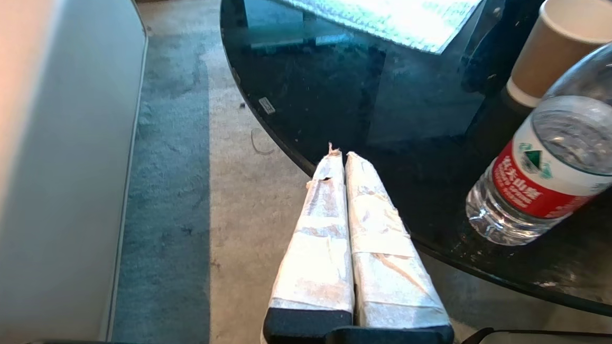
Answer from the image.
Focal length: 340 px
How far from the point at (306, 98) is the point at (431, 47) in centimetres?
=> 18.5
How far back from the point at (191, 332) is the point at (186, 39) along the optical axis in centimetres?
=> 50.0
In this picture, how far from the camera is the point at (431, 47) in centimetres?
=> 44.4
